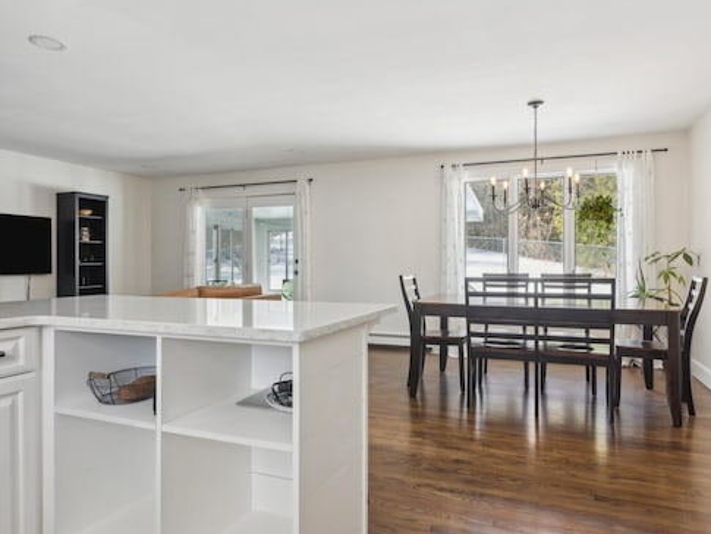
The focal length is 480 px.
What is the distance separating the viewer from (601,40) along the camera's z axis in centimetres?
287

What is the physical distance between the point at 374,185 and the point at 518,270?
2.10 meters

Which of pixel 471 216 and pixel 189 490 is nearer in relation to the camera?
pixel 189 490

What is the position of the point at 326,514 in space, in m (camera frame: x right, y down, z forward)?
(-0.09, 0.73, 1.41)

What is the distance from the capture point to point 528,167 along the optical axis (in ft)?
18.0

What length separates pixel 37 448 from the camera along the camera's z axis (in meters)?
1.64

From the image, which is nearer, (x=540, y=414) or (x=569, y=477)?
(x=569, y=477)

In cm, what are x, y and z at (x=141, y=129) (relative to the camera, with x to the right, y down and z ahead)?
(-214, -137, 486)

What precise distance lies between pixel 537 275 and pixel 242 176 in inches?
169

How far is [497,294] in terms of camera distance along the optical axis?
3766 mm

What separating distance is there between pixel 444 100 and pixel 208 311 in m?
3.00

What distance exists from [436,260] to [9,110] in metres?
4.53

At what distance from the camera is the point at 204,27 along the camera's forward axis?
2.76 metres

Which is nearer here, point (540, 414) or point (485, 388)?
point (540, 414)

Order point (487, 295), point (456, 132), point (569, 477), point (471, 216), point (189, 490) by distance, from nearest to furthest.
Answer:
1. point (189, 490)
2. point (569, 477)
3. point (487, 295)
4. point (456, 132)
5. point (471, 216)

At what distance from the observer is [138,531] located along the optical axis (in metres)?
1.70

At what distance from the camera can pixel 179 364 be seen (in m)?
1.49

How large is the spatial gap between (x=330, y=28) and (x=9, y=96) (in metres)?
2.86

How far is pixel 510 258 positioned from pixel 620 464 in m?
3.32

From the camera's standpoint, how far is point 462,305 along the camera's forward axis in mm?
3789

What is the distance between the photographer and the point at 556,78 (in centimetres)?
346

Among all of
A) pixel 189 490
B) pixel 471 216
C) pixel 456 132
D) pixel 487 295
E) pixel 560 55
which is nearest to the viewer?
pixel 189 490

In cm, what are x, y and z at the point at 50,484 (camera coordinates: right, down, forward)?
(-104, 74, 164)
